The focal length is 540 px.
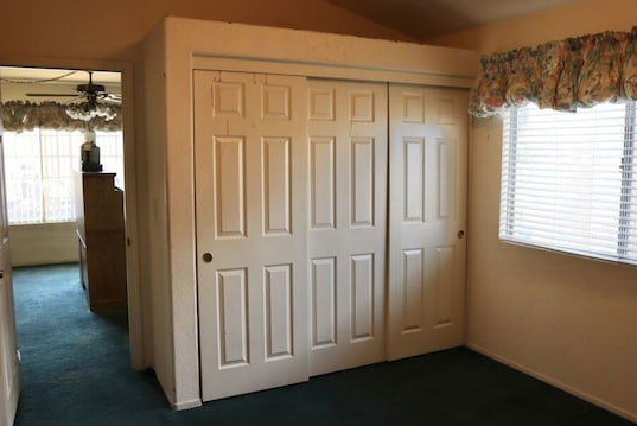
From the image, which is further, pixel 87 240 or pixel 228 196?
pixel 87 240

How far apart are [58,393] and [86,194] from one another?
251 centimetres

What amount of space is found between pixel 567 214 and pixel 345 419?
1773mm

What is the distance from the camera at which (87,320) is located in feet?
16.0

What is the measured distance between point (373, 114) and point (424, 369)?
5.80 ft

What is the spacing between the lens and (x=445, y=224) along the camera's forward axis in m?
3.90

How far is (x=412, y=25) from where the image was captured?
4140 mm

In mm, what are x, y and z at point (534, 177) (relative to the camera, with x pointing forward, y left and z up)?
(3403, -1382, 228)

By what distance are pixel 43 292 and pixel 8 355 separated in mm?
3245

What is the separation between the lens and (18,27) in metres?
3.30

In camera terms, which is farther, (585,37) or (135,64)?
(135,64)

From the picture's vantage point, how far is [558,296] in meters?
3.30

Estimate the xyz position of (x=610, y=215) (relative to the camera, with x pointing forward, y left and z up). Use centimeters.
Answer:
(295, -162, -1)

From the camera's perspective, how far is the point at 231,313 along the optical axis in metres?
3.24

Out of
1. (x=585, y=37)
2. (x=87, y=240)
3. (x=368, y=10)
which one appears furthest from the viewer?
(x=87, y=240)

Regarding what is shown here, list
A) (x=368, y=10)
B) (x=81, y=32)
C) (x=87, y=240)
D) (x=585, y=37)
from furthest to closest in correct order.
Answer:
1. (x=87, y=240)
2. (x=368, y=10)
3. (x=81, y=32)
4. (x=585, y=37)

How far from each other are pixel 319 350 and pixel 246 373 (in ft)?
1.70

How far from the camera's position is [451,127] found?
3.85m

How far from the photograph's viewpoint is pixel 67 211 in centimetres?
770

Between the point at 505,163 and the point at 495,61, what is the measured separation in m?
0.68

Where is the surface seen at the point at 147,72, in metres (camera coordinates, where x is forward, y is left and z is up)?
(3.42, 1.07, 0.88)

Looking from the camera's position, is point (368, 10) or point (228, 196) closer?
point (228, 196)

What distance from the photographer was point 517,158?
3.53m
